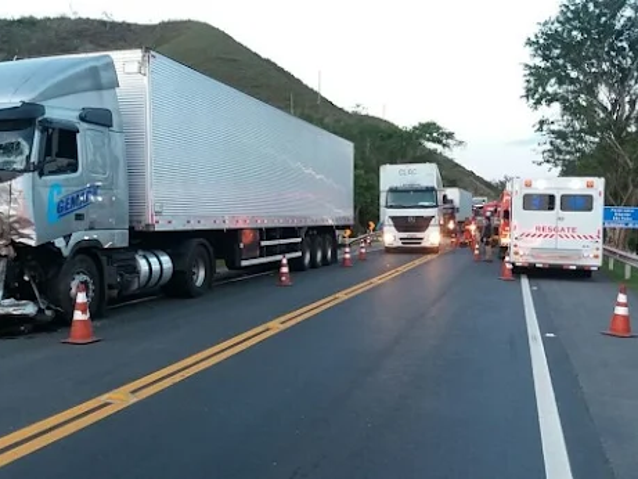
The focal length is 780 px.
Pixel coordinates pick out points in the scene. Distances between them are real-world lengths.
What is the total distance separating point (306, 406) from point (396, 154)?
6869 centimetres

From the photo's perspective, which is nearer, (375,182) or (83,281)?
(83,281)

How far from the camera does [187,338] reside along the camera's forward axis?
10203 mm

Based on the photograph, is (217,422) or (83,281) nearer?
(217,422)

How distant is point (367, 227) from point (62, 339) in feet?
152

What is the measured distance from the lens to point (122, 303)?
555 inches

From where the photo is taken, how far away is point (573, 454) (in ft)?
18.5

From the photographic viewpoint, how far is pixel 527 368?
28.5ft

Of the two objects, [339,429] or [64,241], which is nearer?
[339,429]

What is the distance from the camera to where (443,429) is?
6.15m

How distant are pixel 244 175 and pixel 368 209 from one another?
4069 cm

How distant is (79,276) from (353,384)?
5.51m

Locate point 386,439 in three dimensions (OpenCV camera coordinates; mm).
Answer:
(507, 1502, 5859)

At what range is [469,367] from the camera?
8.65 meters

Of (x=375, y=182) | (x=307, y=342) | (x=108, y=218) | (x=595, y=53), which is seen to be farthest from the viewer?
(x=375, y=182)

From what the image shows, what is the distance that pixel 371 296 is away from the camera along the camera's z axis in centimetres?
1555

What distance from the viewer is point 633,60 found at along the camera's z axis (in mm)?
36053

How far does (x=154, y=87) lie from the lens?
1334 centimetres

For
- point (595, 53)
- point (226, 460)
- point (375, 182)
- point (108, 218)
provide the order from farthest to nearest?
point (375, 182) > point (595, 53) > point (108, 218) > point (226, 460)

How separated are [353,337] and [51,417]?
5.08 metres

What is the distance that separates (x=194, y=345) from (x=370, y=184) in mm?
48678

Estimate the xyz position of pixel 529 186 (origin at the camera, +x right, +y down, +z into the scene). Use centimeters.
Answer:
(585, -148, 2193)

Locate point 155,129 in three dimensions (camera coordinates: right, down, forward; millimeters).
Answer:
(-2844, -1917, 13376)
